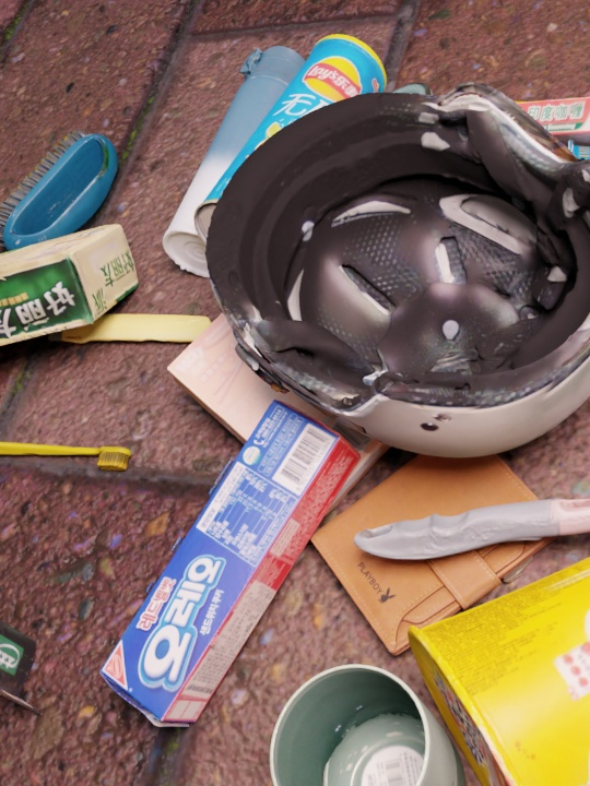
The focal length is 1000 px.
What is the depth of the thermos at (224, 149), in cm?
86.4
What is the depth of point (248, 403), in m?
0.695
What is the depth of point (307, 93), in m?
0.773
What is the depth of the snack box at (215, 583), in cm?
63.6
